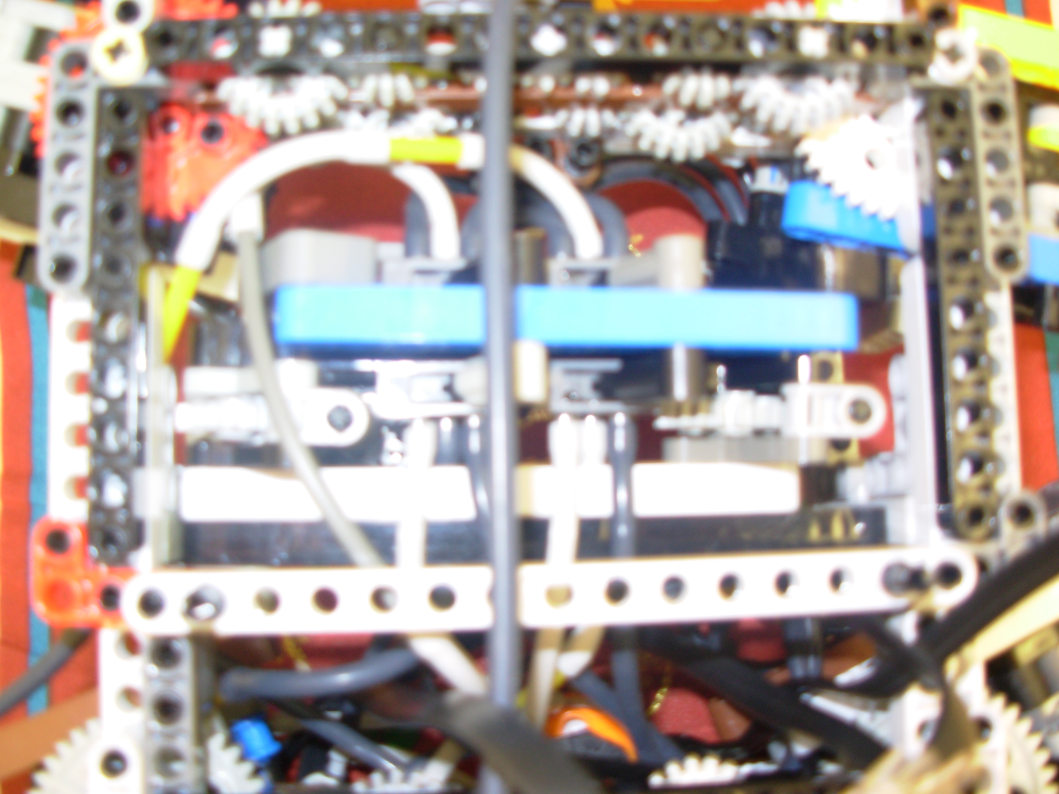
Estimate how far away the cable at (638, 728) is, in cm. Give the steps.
Endpoints: (579, 675), (666, 761)
Actual span: about 2.1 cm
Span in pixels = sqrt((666 - 579)^2 + (761 - 675)^2) = 122 px
Focal length: about 1160 px
Depth = focal length * actual span / span in pixels = 1160 * 2.1 / 122 = 20.0 cm
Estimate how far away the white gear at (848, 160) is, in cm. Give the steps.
Endpoints: (867, 114), (867, 213)
Actual span: about 1.7 cm
Span in pixels = 213 - 114 = 99 px
Depth = focal length * actual span / span in pixels = 1160 * 1.7 / 99 = 19.9 cm
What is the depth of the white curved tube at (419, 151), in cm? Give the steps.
Endpoints: (181, 234), (596, 223)
Actual span: about 6.1 cm
Span in pixels = sqrt((596 - 181)^2 + (234 - 223)^2) = 415 px
Depth = focal length * actual span / span in pixels = 1160 * 6.1 / 415 = 17.1 cm
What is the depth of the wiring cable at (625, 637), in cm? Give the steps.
Endpoints: (611, 418), (659, 763)
Actual span: about 5.7 cm
Span in pixels = sqrt((659 - 611)^2 + (763 - 418)^2) = 348 px
Depth = focal length * actual span / span in pixels = 1160 * 5.7 / 348 = 19.0 cm
